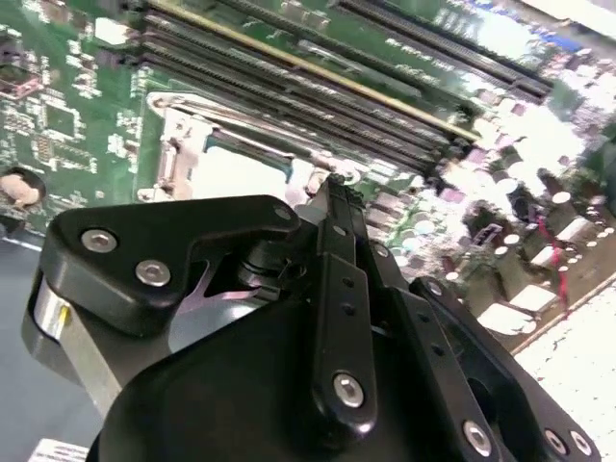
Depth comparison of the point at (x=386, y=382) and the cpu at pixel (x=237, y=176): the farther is the cpu at pixel (x=237, y=176).
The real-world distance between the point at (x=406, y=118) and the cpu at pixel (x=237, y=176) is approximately 82 millimeters.
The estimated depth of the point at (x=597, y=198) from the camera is 166 millimeters.
